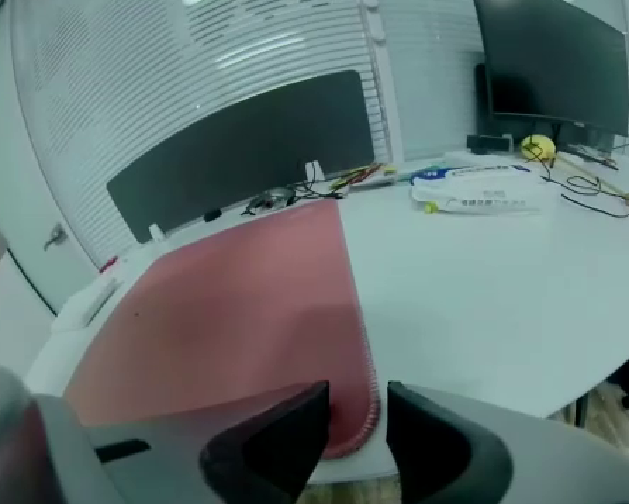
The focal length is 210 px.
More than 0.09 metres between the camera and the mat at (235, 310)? yep
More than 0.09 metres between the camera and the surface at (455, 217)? yep
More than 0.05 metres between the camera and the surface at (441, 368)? yep
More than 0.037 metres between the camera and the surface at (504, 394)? yep
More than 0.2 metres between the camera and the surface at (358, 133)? yep
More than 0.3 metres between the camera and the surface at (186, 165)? yep
